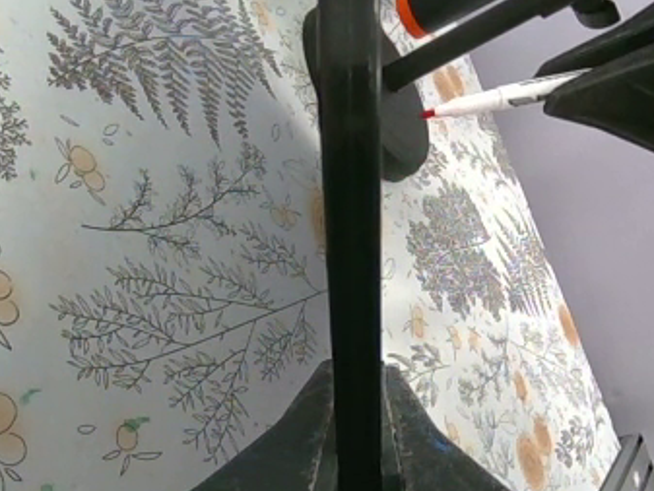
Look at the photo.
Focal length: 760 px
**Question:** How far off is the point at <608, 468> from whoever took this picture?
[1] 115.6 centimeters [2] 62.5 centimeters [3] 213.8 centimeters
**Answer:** 2

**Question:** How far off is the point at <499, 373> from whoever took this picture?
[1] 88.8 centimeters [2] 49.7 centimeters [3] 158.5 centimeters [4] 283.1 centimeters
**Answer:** 2

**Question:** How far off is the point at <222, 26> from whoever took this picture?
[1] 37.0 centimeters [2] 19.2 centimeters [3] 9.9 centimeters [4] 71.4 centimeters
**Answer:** 1

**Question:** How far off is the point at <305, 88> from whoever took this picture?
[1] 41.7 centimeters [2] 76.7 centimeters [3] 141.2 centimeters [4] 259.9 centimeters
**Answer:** 1

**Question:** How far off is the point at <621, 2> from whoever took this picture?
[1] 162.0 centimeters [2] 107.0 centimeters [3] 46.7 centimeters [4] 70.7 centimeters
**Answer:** 4

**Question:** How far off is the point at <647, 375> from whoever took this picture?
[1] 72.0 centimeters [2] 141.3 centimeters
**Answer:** 1

